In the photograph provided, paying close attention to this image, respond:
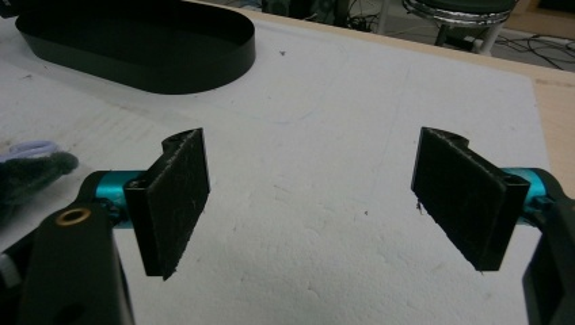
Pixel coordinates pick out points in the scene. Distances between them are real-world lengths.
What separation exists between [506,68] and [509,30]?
2146 millimetres

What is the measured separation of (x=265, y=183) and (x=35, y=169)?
0.468 feet

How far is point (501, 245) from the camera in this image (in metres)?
0.075

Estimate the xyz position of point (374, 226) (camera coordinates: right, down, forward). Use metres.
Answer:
(0.056, 0.041, 0.188)

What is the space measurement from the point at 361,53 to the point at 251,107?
164 millimetres

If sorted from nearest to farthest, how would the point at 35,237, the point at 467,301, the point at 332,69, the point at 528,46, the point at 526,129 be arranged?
the point at 35,237 → the point at 467,301 → the point at 526,129 → the point at 332,69 → the point at 528,46

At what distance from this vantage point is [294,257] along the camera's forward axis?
0.172 meters

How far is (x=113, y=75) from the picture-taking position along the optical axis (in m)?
0.295

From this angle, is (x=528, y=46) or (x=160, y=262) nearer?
(x=160, y=262)

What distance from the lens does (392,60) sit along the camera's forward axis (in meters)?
0.340

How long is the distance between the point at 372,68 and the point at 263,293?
26.5 centimetres

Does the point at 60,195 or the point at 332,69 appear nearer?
the point at 60,195

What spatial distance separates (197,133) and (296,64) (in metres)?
0.251

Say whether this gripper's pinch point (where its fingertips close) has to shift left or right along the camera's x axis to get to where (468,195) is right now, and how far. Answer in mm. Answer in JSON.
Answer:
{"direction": "right", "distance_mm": 42}

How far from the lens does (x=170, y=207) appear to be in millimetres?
80

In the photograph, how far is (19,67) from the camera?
0.321m

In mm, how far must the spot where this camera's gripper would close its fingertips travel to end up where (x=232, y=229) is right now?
92

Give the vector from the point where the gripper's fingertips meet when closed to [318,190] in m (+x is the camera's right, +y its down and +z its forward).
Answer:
(0.013, 0.013, 0.095)

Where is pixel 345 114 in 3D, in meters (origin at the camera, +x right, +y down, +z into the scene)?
(0.053, -0.043, 0.268)

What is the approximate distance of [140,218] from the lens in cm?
7.1

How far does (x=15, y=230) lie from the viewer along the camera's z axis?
0.600 feet

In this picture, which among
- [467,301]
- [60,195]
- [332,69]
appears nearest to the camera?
[467,301]

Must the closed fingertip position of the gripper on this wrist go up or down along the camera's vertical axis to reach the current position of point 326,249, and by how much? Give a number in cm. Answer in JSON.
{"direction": "down", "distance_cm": 4.6}

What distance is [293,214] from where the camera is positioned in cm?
19.3

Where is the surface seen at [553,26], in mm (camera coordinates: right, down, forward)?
(1667, -849, 1836)

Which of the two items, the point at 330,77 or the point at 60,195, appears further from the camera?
the point at 330,77

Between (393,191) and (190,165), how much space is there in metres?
0.156
